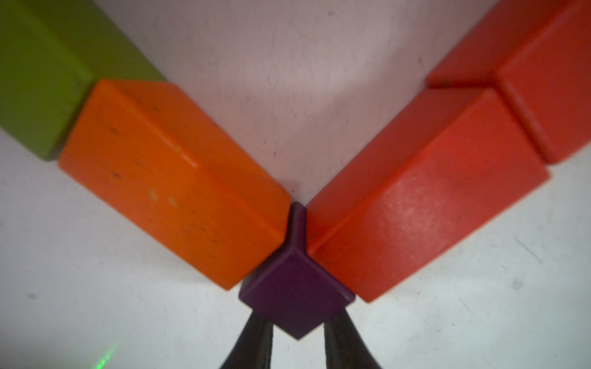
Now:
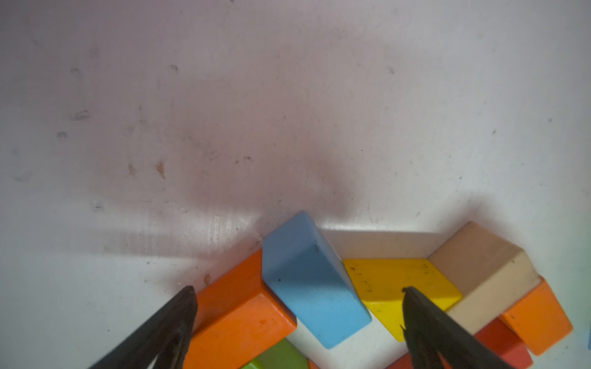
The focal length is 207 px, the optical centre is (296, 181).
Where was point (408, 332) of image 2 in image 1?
on the gripper
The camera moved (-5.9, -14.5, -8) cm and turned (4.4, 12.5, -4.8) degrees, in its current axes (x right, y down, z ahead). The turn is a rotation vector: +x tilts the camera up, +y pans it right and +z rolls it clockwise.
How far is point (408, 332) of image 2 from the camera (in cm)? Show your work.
Same point in image 1: it moves with the camera, so can't triangulate
Depth: about 8.9 cm
